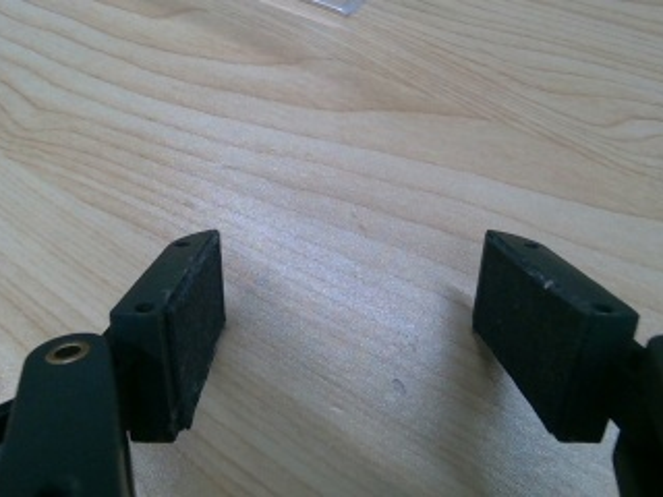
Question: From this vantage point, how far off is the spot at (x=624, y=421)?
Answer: 2.6 inches.

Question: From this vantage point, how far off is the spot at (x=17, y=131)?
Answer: 5.4 inches.

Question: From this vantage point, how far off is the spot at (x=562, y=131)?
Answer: 5.6 inches.

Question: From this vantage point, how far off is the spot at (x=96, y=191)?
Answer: 5.0 inches.

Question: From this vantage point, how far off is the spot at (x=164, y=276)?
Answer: 2.9 inches.

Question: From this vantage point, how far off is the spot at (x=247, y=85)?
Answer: 5.8 inches.

